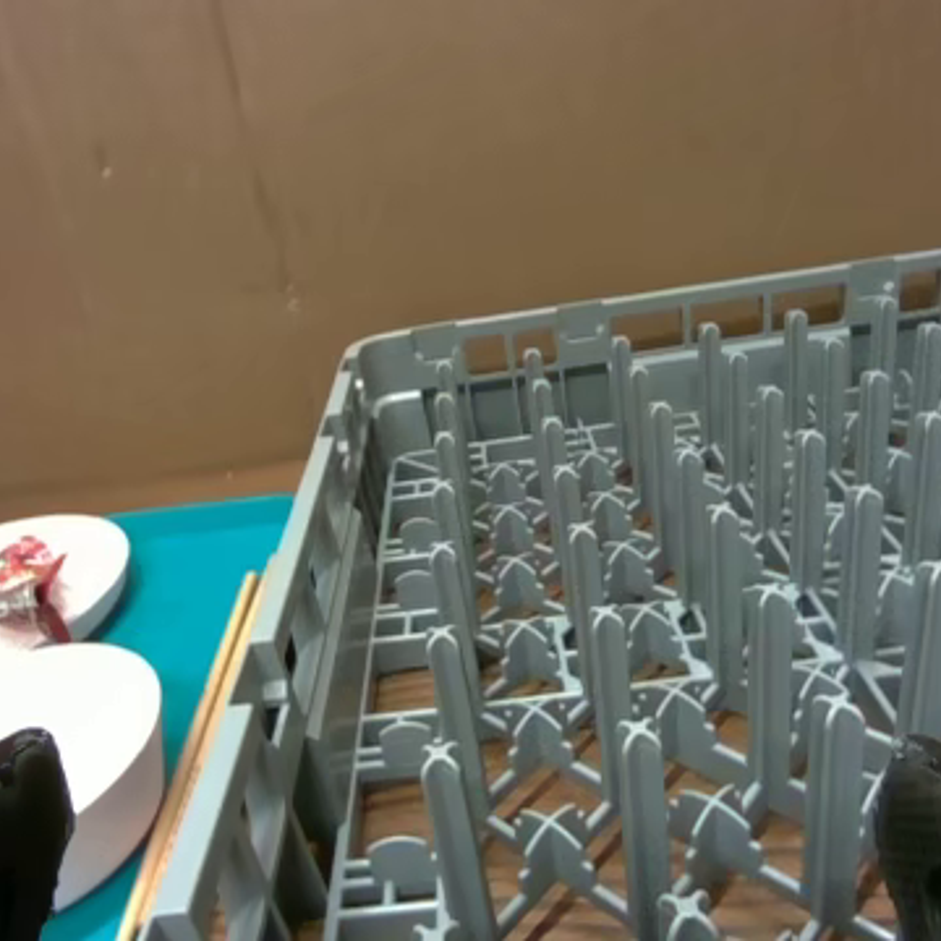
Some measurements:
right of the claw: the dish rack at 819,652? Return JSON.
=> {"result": true}
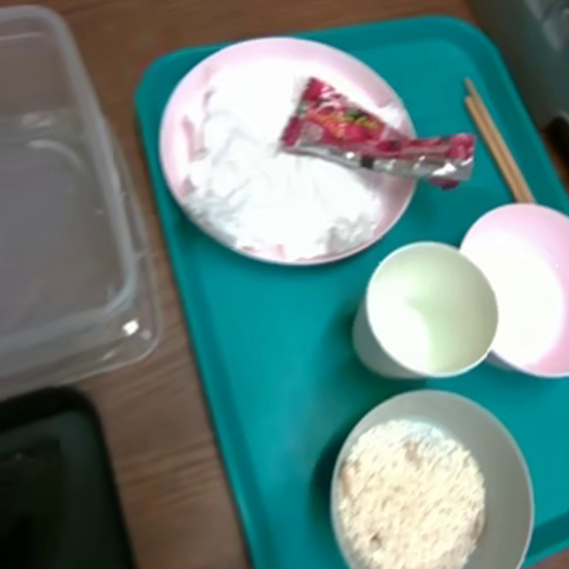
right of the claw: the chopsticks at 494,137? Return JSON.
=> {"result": true}
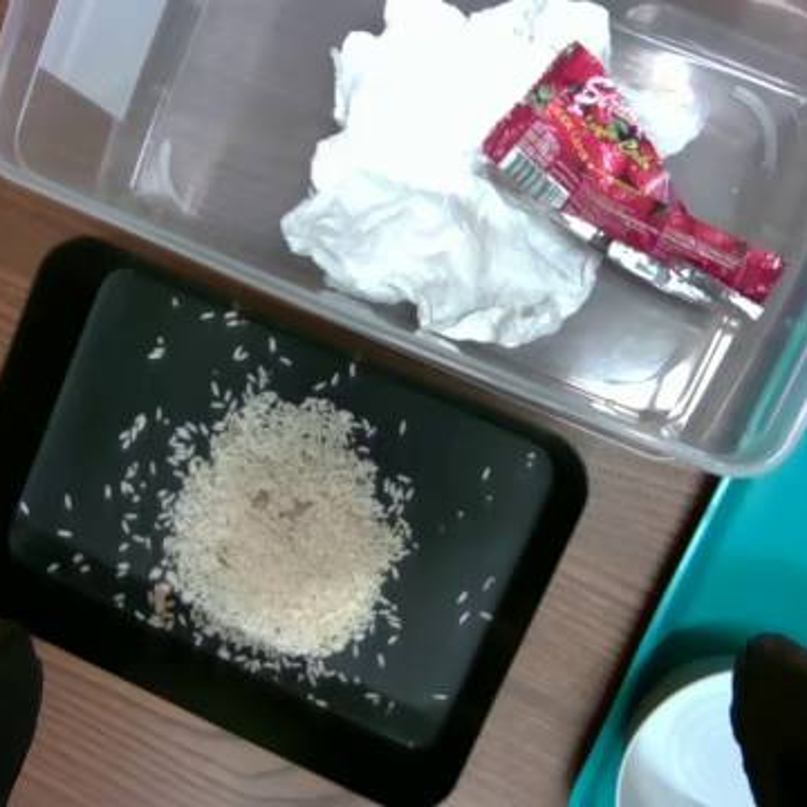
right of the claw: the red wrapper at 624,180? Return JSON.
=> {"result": true}
